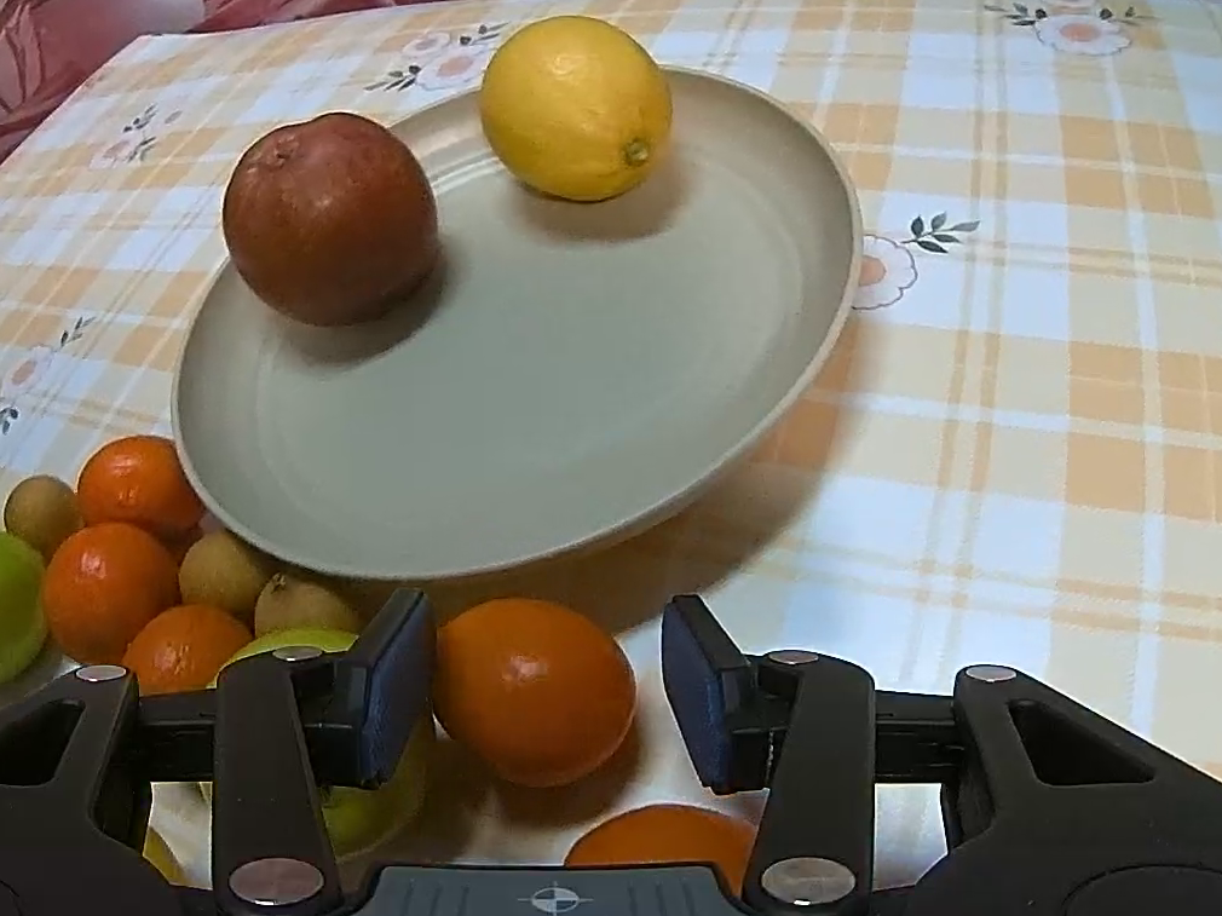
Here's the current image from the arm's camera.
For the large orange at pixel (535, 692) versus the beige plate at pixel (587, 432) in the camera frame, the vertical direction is down.
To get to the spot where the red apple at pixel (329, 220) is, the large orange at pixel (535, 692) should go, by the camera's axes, 5.8 cm left, 10.1 cm up and 8.8 cm forward.
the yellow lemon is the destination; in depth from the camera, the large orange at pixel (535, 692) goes farther
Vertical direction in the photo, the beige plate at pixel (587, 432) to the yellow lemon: up.
